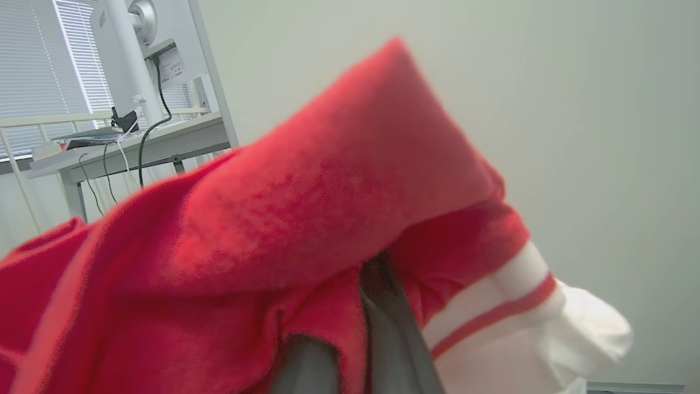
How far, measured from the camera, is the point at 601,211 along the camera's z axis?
585mm

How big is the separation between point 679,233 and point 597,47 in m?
0.328

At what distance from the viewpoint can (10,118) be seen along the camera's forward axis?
2044 millimetres

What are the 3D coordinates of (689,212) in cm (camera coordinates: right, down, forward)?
(53.9, 2.4, 53.7)

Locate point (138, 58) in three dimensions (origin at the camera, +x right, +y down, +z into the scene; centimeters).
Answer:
(-62.2, -40.8, 104.2)

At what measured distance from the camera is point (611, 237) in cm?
58.8

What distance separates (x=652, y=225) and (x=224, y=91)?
0.864 meters

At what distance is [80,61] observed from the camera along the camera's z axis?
7.786ft

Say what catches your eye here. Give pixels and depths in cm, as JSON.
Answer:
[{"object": "desk", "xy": [202, 131], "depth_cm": 94.2}]

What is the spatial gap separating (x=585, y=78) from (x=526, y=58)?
3.68 inches

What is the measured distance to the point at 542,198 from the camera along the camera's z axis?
0.614m

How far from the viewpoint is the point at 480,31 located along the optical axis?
1.921 ft

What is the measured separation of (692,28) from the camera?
48.3 cm

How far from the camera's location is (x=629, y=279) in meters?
0.593

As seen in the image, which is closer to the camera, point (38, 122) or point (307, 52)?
point (307, 52)

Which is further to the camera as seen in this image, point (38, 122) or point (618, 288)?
point (38, 122)

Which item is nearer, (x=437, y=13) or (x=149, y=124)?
(x=437, y=13)

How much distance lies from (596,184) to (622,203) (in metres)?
0.052
